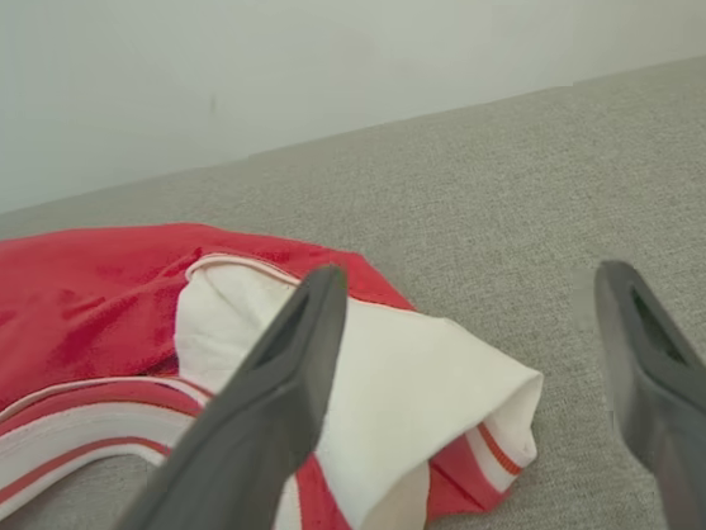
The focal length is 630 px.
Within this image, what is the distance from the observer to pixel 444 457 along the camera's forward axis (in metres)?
0.18

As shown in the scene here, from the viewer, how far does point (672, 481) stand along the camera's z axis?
73mm

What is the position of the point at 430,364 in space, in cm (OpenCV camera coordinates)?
(2.2, 2.8, 17.7)

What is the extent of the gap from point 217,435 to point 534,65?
0.58m

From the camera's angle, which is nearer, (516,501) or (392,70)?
(516,501)

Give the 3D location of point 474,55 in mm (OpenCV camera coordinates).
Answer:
(116, -203, 588)

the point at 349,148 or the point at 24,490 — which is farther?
the point at 349,148

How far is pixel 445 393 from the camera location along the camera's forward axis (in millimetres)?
169

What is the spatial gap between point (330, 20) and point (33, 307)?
0.41 meters

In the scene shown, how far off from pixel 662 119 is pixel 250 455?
1.140ft

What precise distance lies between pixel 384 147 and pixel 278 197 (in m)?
0.08

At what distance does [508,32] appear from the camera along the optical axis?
575 mm

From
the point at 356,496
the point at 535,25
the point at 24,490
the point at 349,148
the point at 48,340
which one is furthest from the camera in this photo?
the point at 535,25

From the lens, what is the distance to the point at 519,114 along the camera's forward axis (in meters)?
0.41

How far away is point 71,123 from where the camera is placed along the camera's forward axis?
643 millimetres

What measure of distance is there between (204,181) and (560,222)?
250 millimetres

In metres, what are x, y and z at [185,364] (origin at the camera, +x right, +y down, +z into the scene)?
(-0.057, 0.035, 0.234)

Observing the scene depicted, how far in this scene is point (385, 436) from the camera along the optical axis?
16.4 centimetres

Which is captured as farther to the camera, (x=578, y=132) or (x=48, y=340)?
(x=578, y=132)

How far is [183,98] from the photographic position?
626 millimetres

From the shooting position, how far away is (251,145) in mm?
645

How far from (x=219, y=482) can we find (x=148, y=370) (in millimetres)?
195

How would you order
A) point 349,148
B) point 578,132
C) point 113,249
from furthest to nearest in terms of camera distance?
point 349,148 → point 578,132 → point 113,249
